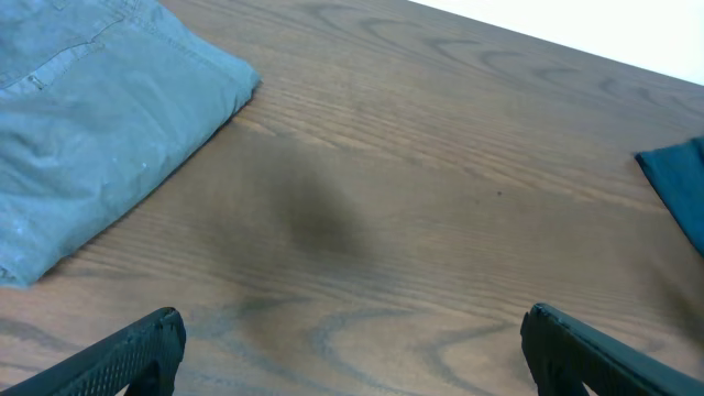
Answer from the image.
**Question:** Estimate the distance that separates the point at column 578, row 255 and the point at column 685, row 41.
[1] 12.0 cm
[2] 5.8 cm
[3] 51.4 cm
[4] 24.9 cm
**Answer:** [3]

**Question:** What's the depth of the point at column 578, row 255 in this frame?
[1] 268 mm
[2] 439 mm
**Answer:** [2]

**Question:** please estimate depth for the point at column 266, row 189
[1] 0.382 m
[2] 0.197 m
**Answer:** [1]

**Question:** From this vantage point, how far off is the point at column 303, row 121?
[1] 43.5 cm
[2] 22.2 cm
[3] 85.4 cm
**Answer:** [1]

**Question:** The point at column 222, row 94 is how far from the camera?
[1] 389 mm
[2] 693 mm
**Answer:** [1]

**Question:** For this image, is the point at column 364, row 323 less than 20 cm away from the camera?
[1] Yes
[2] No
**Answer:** [2]

